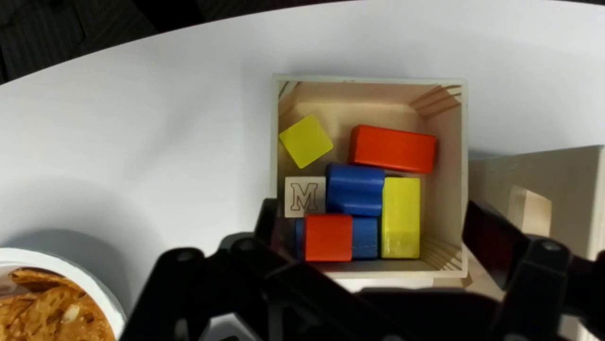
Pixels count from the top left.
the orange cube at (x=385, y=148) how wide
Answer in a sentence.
A grasp on the orange cube at (x=385, y=148) requires a jaw opening of about 3cm.

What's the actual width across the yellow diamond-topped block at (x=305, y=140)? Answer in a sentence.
Side to side, the width of the yellow diamond-topped block at (x=305, y=140) is about 3cm.

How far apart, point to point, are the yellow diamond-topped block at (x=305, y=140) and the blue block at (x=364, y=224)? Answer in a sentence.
As the crow flies, the yellow diamond-topped block at (x=305, y=140) to the blue block at (x=364, y=224) is 8cm.

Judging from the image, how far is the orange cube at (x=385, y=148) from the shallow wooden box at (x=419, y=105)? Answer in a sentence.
The orange cube at (x=385, y=148) and the shallow wooden box at (x=419, y=105) sit about 5cm from each other.

